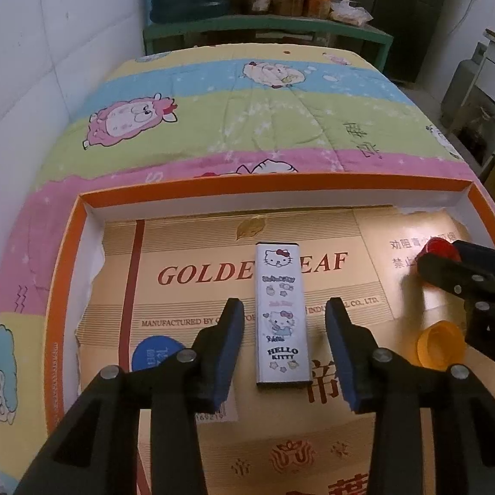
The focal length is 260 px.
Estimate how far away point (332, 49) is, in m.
0.443
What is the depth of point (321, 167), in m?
0.208
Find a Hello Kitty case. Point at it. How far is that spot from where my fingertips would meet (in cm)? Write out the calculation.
Where the fingertips would meet: at (285, 305), depth: about 13.1 cm
Hello Kitty case: at (281, 308), depth: about 12.2 cm
Ahead = object depth - fingertip depth = 12.2 - 13.1 = -0.9 cm
Right of the fingertips: about -0.2 cm
Down from the fingertips: about -0.1 cm
Total distance = sqrt(ahead^2 + right^2 + down^2) = sqrt((-0.9)^2 + (-0.2)^2 + (-0.1)^2) = 0.9 cm
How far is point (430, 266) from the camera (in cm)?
14.2
